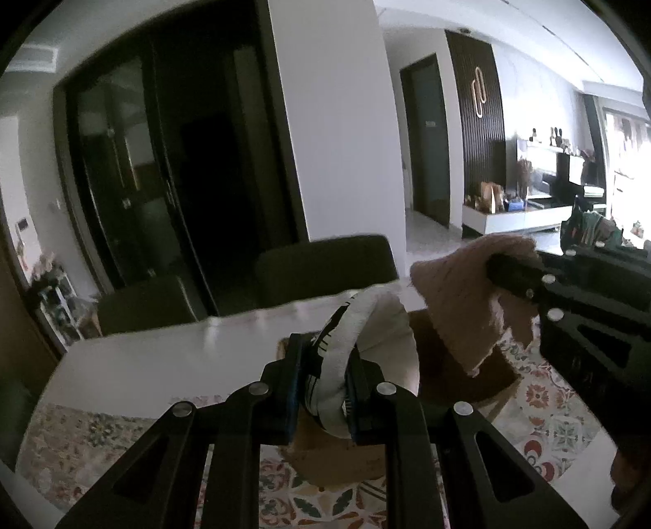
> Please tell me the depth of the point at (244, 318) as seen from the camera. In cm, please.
I'd say 58.0 cm.
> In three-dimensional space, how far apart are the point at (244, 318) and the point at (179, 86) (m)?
approx 1.403 m
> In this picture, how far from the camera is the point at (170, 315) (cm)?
60.2 cm or so.
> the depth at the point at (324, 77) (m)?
The camera is 1.045 m from the point at (324, 77).
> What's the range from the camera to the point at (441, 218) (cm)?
Somewhere near 296.2 cm.
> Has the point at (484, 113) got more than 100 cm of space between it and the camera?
yep
